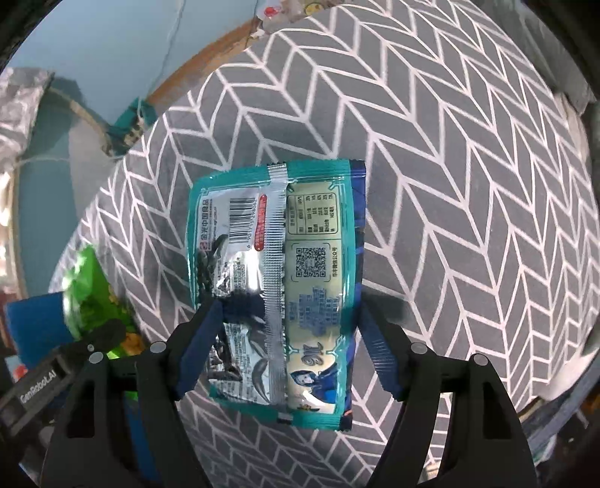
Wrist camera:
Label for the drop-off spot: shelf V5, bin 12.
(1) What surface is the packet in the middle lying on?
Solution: A grey and white chevron-patterned cloth surface.
(2) closer to camera: the point at 272,106 or the point at 474,214?
Solution: The point at 474,214
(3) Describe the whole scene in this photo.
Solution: A black two-fingered gripper reaches over a teal-edged packet lying with its printed back facing up, showing a barcode and a QR code. The packet rests on a grey cloth with a white chevron pattern. Around the edges there is some clutter, including a shiny green packet on the left.
(4) which of the point at 165,123 and the point at 431,188 does the camera see from farther away
Solution: The point at 165,123
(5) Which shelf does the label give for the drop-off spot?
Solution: The label gives shelf V5.
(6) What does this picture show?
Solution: It shows a gripper with its two fingers on either side of a teal-edged packet on a patterned grey surface.
(7) How far off is the point at 284,215 from whoever took this picture?
Solution: Approximately 4.4 inches
(8) Please tell me the depth of the teal snack packet at 277,285 as seen from the camera.
Solution: Approximately 4.4 inches
